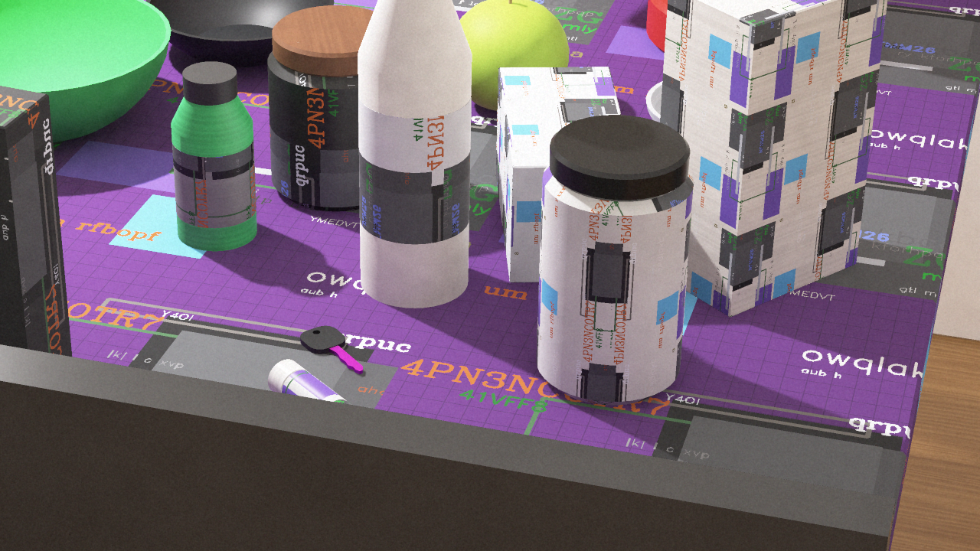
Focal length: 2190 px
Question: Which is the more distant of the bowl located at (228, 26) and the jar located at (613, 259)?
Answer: The bowl is the farther one.

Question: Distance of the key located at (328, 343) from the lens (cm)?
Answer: Close to 115.5 centimetres.

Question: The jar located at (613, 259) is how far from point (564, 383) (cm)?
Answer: That's roughly 8.1 centimetres.

